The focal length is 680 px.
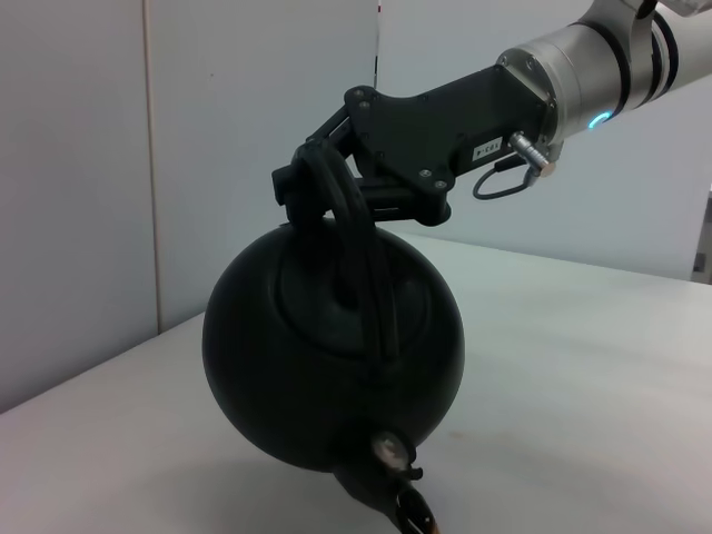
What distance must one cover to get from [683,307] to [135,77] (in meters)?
0.546

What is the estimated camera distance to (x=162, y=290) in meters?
0.568

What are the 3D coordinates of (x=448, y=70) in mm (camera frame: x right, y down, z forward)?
(120, -238, 813)

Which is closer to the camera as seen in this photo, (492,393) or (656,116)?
(492,393)

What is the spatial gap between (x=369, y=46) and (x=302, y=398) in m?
0.634

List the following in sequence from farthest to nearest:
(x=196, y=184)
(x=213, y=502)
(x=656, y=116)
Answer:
(x=656, y=116) → (x=196, y=184) → (x=213, y=502)

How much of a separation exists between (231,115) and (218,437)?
30.3 centimetres

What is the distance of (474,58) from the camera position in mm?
797

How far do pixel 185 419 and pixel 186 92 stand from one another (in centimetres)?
26.4

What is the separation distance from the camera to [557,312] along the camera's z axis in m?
0.650

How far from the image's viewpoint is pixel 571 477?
1.312 ft

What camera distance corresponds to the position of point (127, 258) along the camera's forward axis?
1.722 feet

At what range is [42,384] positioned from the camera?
18.80 inches

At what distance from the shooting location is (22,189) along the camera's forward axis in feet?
1.422

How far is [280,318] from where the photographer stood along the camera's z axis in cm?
28.3

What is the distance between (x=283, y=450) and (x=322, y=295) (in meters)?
0.067

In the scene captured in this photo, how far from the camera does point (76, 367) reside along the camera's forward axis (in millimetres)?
501

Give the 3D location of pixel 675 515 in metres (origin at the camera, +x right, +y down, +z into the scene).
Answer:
(0.178, 0.134, 0.371)

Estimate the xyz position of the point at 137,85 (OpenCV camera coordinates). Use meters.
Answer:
(-0.155, -0.135, 0.500)

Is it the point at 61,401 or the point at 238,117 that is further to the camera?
the point at 238,117

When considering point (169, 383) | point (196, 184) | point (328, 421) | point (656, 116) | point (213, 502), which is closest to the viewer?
point (328, 421)

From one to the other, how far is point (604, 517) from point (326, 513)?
0.489ft

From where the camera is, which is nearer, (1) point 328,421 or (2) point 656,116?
(1) point 328,421
